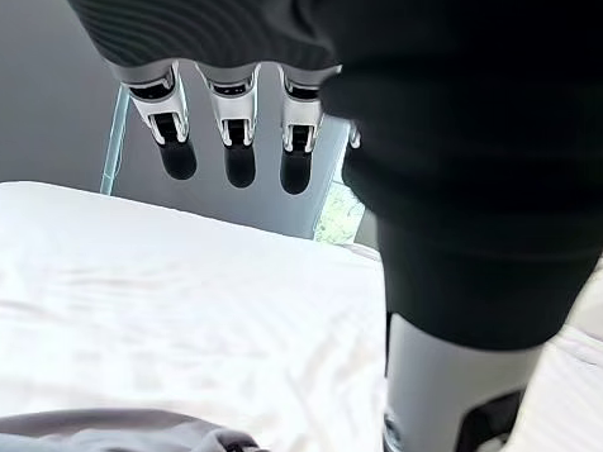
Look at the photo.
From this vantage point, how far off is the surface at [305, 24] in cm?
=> 6.4 cm.
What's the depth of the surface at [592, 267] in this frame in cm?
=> 6.6 cm.
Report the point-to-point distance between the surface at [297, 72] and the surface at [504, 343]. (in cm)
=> 10.1 cm.
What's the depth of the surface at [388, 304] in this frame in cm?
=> 8.1 cm.
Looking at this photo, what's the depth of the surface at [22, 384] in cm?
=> 27.5 cm.
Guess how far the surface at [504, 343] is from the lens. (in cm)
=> 6.9 cm.
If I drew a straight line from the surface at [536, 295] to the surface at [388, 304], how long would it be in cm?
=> 2.6 cm.
